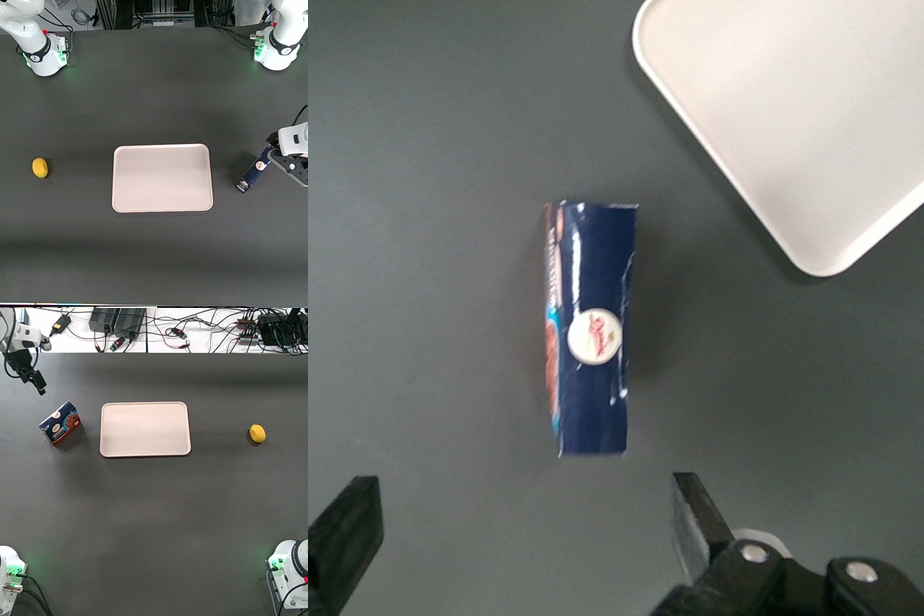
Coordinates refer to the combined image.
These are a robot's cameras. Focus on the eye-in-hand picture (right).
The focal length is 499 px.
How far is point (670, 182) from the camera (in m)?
0.378
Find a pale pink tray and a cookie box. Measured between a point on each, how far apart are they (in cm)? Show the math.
Pale pink tray: pixel (811, 102), depth ≈ 37.3 cm
Cookie box: pixel (590, 327), depth ≈ 27.9 cm
Difference in the image plane ≈ 24.0 cm
Depth difference = 37.3 - 27.9 = 9.4 cm
Straight-line distance = √(difference in the image plane² + depth difference²) = √(24.0² + 9.4²) = 25.8 cm
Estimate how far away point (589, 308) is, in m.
0.277
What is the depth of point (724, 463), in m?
0.428
